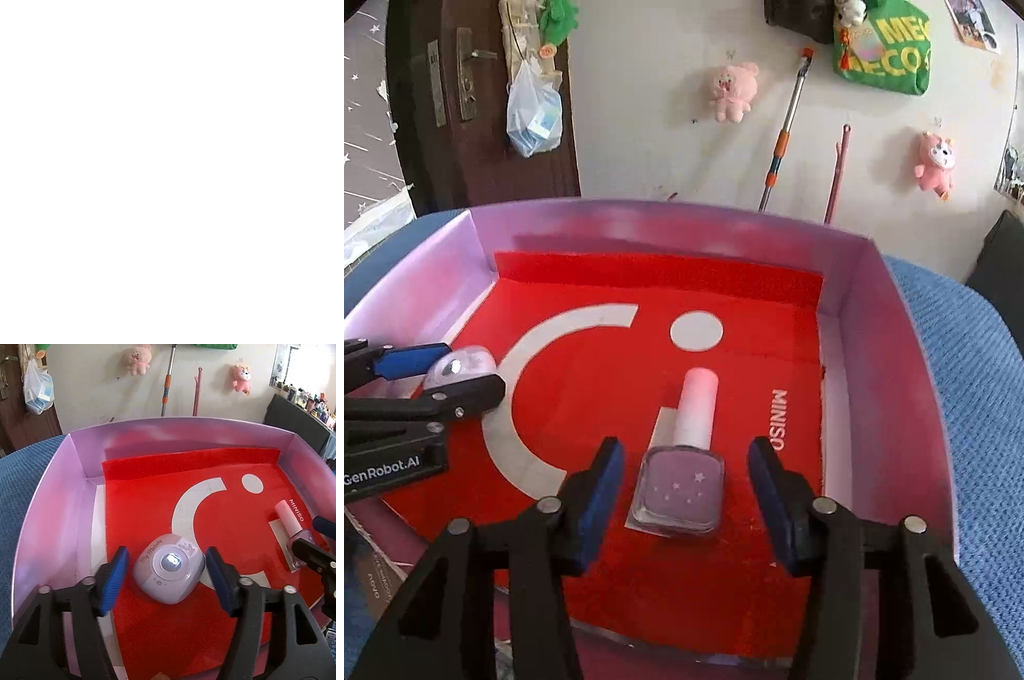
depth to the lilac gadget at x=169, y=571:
0.10 m
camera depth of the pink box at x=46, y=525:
0.09 m
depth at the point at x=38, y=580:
0.07 m
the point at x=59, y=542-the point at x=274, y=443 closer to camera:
the point at x=59, y=542
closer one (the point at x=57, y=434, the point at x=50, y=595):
the point at x=50, y=595
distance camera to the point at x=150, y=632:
0.09 m
